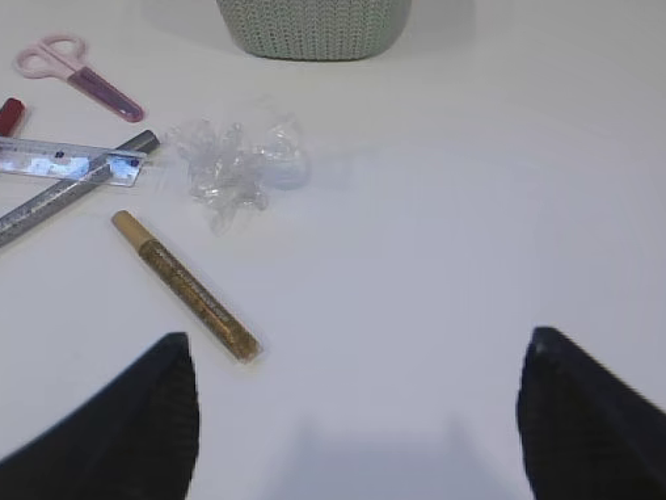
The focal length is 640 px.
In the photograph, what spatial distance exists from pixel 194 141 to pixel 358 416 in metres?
0.226

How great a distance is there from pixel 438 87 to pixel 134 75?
23.2 centimetres

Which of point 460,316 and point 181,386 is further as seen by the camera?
point 460,316

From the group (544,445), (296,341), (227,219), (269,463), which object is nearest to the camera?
(544,445)

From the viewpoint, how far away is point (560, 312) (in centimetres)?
37.3

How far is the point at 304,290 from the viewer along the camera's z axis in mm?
384

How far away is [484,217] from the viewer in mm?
413

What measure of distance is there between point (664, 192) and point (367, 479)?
27.1 centimetres

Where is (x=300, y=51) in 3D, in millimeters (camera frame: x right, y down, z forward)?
(-25, -152, 487)

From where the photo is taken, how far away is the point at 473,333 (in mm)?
367

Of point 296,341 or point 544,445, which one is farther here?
point 296,341

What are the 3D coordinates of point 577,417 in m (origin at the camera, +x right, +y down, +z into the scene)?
(0.035, 0.024, 0.093)

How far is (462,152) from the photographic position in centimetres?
44.4

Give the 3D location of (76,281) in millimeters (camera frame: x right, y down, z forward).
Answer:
(-151, 18, 391)

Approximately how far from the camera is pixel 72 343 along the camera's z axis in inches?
14.50

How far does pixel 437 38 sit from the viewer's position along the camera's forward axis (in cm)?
51.5

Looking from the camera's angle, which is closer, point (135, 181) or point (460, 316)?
point (460, 316)

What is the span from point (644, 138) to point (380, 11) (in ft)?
0.687

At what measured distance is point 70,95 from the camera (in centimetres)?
48.1

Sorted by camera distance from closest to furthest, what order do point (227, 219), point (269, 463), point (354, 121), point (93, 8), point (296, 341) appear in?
point (269, 463) → point (296, 341) → point (227, 219) → point (354, 121) → point (93, 8)

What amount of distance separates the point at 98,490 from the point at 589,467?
6.5 cm

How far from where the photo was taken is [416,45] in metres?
0.510

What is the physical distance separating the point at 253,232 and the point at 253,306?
5.2 centimetres
